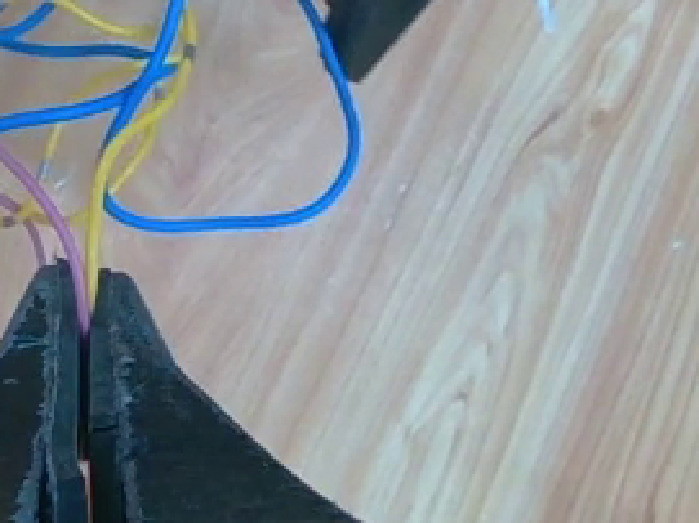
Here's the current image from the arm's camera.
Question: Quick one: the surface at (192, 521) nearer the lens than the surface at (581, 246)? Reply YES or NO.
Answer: YES

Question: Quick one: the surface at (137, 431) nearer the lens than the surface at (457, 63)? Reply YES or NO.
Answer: YES

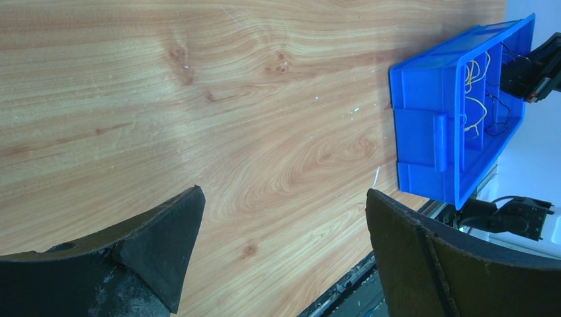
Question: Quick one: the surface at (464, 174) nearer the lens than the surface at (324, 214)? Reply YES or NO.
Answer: NO

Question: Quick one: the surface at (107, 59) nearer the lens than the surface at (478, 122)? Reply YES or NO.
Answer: YES

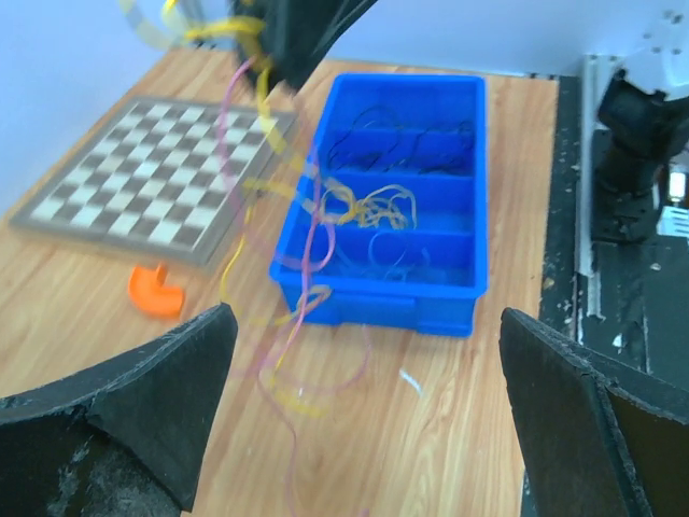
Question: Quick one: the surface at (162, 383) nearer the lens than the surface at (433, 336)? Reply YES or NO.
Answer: YES

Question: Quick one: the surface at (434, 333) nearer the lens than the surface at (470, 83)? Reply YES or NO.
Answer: YES

